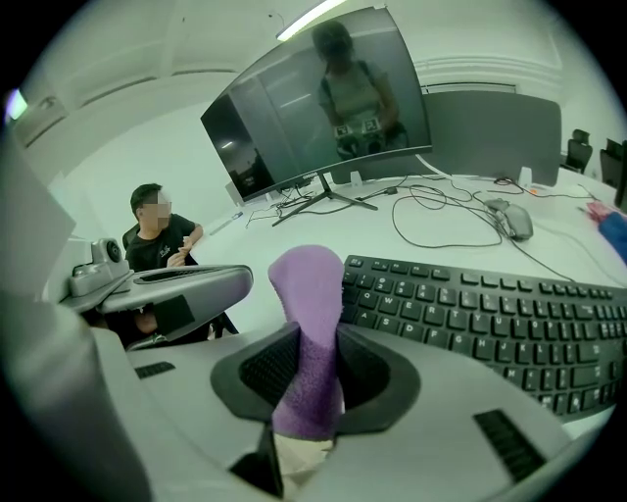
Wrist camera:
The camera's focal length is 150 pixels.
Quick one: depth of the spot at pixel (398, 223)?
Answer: Depth: 0.252 meters.
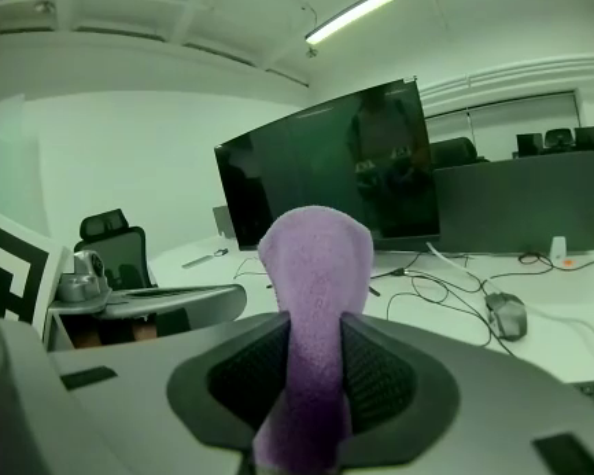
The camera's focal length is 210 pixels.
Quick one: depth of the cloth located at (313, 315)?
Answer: Depth: 0.105 meters.
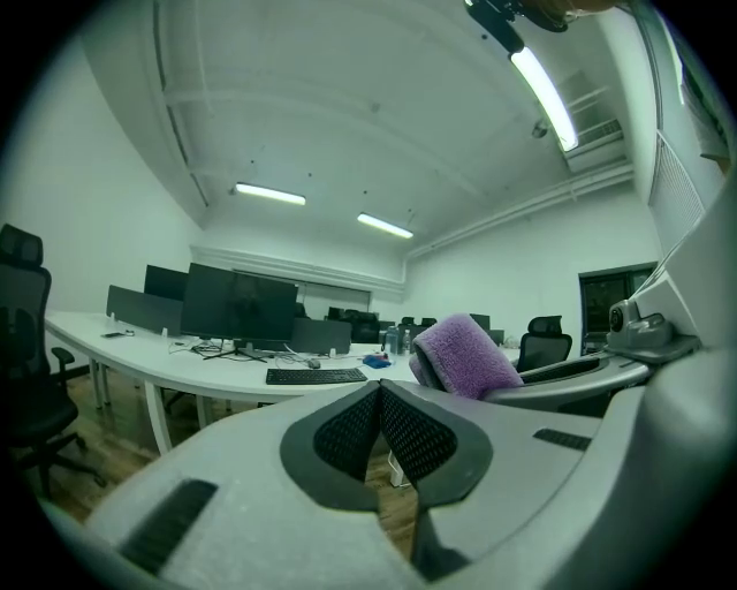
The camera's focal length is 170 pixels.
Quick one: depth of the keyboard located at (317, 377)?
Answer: Depth: 0.699 meters.
